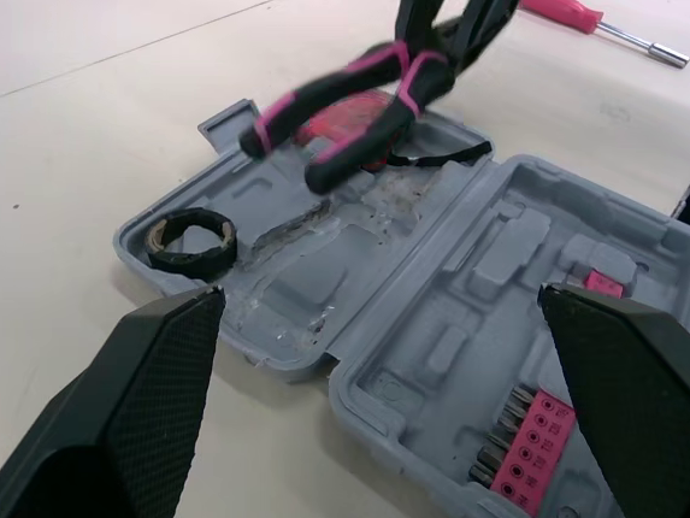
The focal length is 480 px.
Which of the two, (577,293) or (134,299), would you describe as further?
(134,299)

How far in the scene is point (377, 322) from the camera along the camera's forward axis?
0.20m

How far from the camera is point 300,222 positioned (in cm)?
24.1

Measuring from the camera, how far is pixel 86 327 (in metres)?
0.20

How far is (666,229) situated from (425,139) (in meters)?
0.14

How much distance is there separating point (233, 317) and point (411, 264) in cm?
8.4

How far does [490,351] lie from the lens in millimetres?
199

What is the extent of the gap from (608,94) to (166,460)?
40.5cm

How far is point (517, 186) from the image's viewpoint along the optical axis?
0.27 m

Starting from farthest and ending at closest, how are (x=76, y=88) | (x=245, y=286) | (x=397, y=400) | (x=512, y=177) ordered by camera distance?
(x=76, y=88) → (x=512, y=177) → (x=245, y=286) → (x=397, y=400)

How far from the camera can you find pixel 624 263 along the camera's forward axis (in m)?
0.23

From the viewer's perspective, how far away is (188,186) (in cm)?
24.5

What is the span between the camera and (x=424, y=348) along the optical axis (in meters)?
0.20

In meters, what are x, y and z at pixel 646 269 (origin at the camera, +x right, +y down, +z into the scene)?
(0.150, 0.005, 0.235)

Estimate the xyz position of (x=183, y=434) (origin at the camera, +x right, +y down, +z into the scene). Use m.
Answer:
(-0.027, 0.029, 0.080)

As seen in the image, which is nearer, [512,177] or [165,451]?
[165,451]

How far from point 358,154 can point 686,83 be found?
34.8 centimetres

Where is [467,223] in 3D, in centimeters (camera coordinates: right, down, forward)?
(6.1, -1.8, 23.9)

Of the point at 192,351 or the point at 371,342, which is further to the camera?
the point at 371,342

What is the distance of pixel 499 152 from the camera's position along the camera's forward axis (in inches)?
11.88

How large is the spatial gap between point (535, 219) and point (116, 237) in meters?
0.21

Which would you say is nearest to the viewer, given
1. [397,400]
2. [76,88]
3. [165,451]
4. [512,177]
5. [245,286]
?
[165,451]

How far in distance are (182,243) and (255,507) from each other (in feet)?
0.42
